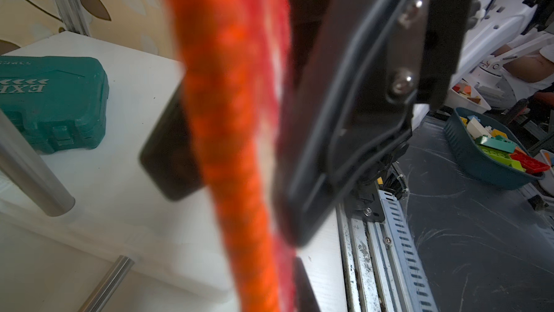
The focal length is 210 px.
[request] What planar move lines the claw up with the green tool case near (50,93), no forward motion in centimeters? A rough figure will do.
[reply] Roughly 35 centimeters left and 2 centimeters up.
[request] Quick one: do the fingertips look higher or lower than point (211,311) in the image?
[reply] The fingertips are higher in the image.
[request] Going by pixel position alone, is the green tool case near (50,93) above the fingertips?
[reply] Yes.
